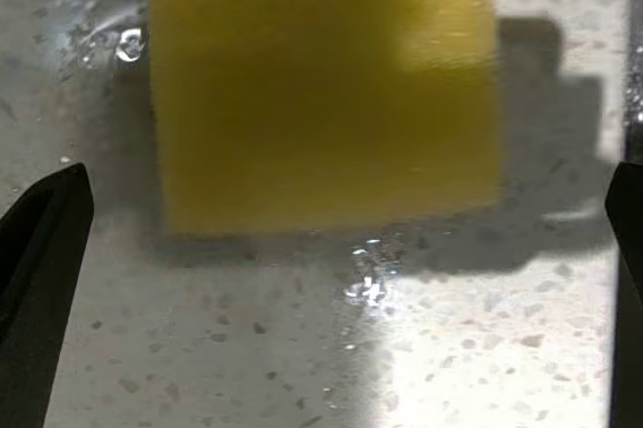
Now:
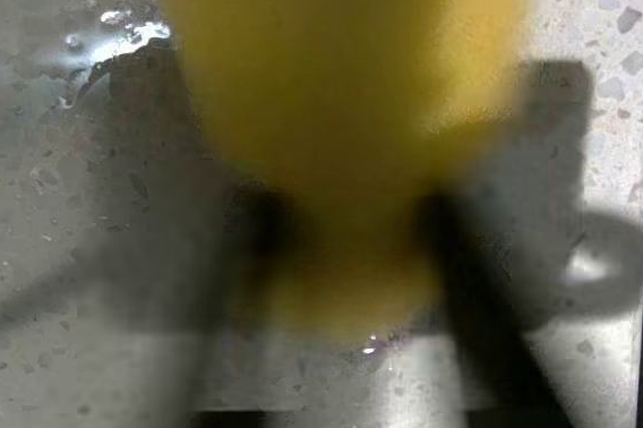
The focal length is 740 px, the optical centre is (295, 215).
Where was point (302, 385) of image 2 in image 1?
[299, 304]
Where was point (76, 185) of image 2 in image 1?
[91, 109]
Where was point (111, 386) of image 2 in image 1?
[122, 303]
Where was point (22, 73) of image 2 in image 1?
[43, 1]
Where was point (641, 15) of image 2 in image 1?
out of view
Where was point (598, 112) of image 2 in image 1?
[574, 44]
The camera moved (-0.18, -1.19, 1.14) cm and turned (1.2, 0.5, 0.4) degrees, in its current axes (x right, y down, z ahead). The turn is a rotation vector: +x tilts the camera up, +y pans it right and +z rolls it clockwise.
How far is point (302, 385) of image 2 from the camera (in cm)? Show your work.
Match in image 1: (299, 304)
Lens distortion: small
Corrected for the turn = (299, 304) rotated by (-1.2, -0.5, -0.4) degrees = (293, 320)
Disparity in y = 320 − 385 = -65 px
Pixels from centre = 320 − 215 = 105 px
Depth = (focal length × move down − pixels from centre × move ahead) ÷ disparity = (740 × (-1.19) − 105 × 1.14) ÷ (-65) = (-880.6 − 119.7) ÷ (-65) = -1000.3 ÷ (-65) = 15.4 cm
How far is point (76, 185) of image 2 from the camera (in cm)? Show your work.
Match in image 1: (91, 109)
Lens distortion: small
Corrected for the turn = (91, 109) rotated by (-1.2, -0.5, -0.4) degrees = (84, 126)
Disparity in y = 126 − 185 = -59 px
Pixels from centre = 126 − 215 = -89 px
Depth = (focal length × move down − pixels from centre × move ahead) ÷ disparity = (740 × (-1.19) − (-89) × 1.14) ÷ (-59) = (-880.6 − (-101.46)) ÷ (-59) = -779.14 ÷ (-59) = 13.2 cm
